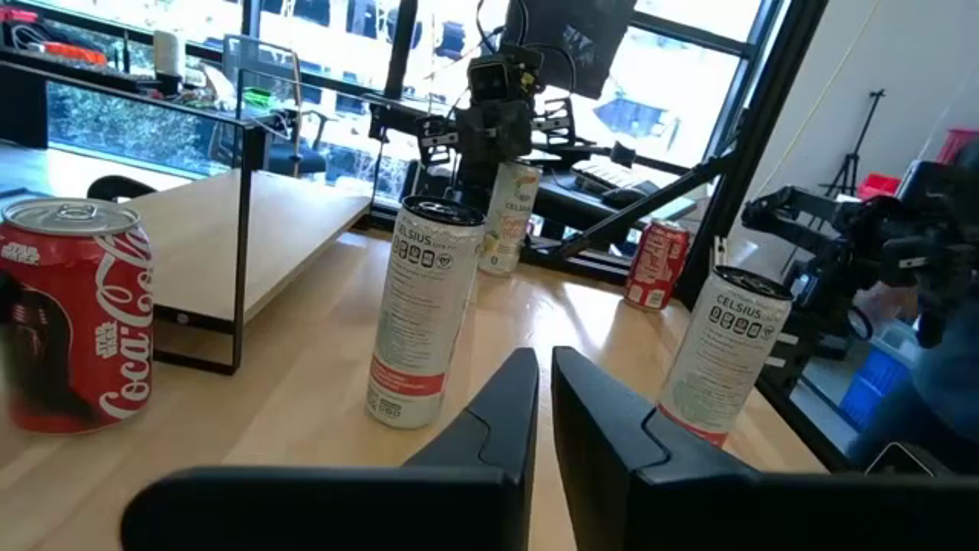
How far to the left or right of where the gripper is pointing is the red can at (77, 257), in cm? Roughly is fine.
21 cm left
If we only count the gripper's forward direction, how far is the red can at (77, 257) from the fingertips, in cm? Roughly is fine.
around 13 cm
